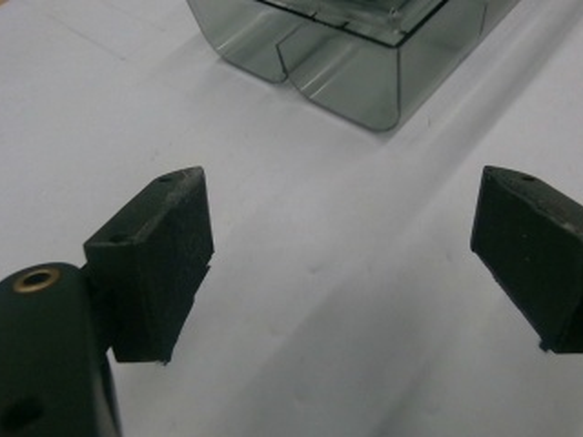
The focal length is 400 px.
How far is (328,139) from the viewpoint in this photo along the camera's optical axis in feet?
0.546

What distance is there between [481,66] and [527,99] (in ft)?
0.089

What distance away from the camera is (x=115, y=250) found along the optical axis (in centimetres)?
7.3

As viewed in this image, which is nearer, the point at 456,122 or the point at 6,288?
the point at 6,288

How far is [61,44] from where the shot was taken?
0.260 m

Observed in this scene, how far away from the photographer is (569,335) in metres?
0.074

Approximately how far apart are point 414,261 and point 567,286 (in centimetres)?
5.8

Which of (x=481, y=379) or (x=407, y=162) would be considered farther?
(x=407, y=162)

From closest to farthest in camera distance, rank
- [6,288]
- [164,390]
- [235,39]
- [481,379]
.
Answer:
1. [6,288]
2. [481,379]
3. [164,390]
4. [235,39]

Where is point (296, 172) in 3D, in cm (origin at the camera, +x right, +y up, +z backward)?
(0.2, 1.9, -16.2)

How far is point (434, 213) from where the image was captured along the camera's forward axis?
0.137 meters

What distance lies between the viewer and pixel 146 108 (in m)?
0.206

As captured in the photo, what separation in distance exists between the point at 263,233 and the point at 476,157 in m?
0.086

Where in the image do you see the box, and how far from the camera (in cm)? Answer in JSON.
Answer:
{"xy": [347, 55], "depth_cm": 13.7}

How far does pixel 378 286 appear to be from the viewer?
12.8 centimetres

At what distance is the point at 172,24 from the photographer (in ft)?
0.800

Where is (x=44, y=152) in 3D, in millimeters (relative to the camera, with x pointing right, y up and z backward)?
(-122, 33, -205)
